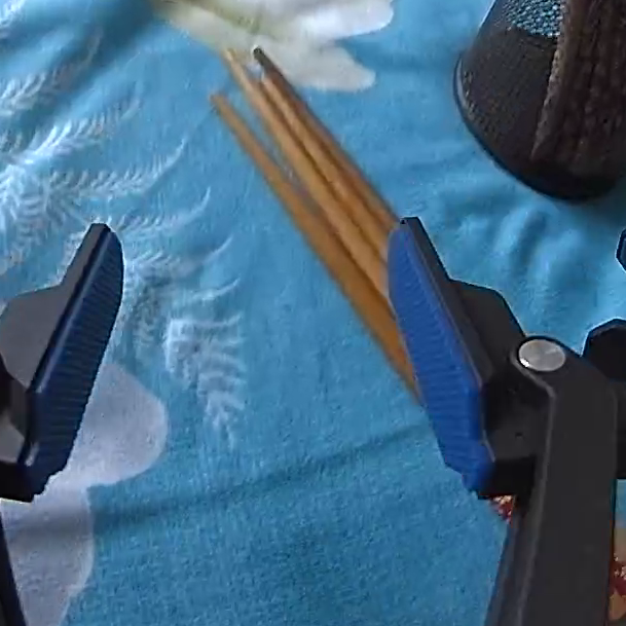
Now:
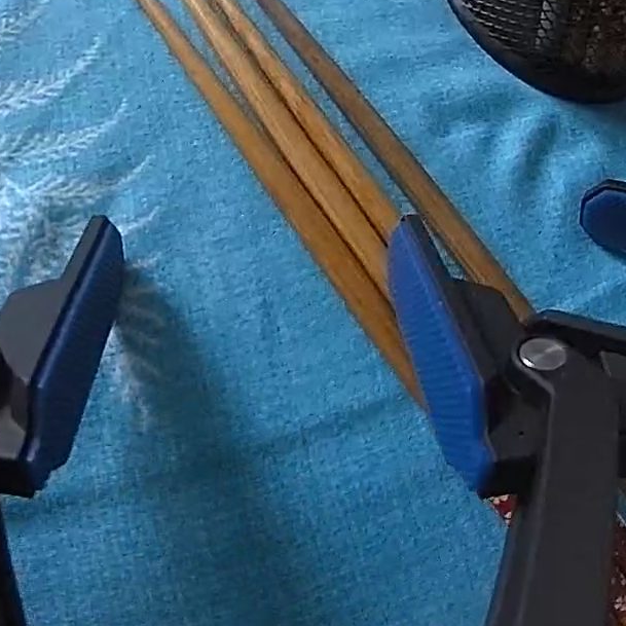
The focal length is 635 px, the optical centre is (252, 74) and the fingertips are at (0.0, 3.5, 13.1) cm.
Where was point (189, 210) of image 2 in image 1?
[263, 280]
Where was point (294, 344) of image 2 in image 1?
[344, 384]
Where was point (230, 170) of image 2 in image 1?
[295, 248]
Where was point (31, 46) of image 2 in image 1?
[127, 142]
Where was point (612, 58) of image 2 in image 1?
[594, 162]
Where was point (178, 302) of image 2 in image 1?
[256, 352]
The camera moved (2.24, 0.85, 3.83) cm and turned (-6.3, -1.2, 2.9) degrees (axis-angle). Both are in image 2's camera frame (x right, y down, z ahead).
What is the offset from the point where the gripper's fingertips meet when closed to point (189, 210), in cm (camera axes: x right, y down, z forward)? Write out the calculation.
Match in image 1: (263, 280)
Lens distortion: small
Without the rotation = (263, 280) rotated by (6.3, 1.2, -2.9) degrees = (284, 204)
Parallax in x = 284 − 189 = 95 px
Pixels from centre = 284 − 252 = 32 px
Depth = (focal length × move right − pixels from centre × move ahead) / parallax = (635 × 2.24 − 32 × 3.83) / 95 = (1422.4 − 122.56) / 95 = 1299.84 / 95 = 13.7 cm
Right of the camera = (x − centre x) × depth / focal length = (189 − 252) × 13.7 / 635 = -1.4 cm
Down from the camera = (y − centre y) × depth / focal length = (210 − 74) × 13.7 / 635 = 2.9 cm
From the fingertips = (right, down, depth) − fingertips = (-1.4, 2.9, 13.7) − (0.0, 3.5, 13.1) = (-1.4, -0.6, 0.6) cm
Between the fingers? maybe
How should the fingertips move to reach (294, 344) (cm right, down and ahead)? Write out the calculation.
Match in image 1: (344, 384)
Lens distortion: too large to triangulate
Depth ≈ 11.9 cm
Right of the camera ≈ 0.8 cm
Down from the camera ≈ 5.4 cm
From the fingertips = (right, down, depth) − fingertips = (0.8, 5.4, 11.9) − (0.0, 3.5, 13.1) = (0.8, 1.9, -1.2) cm
Between the fingers? maybe
